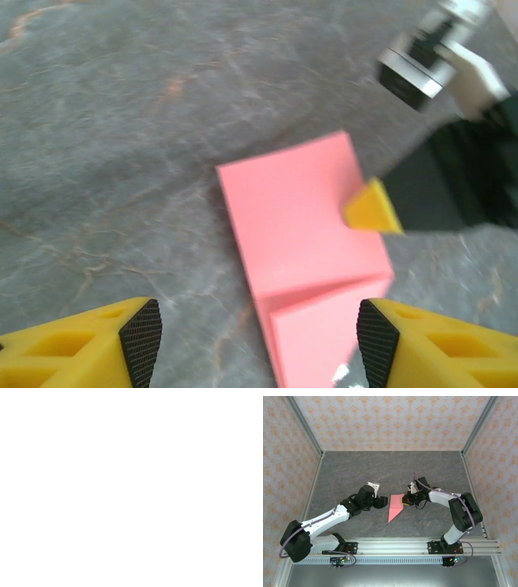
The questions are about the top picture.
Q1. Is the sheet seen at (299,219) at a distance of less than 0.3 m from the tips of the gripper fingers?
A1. yes

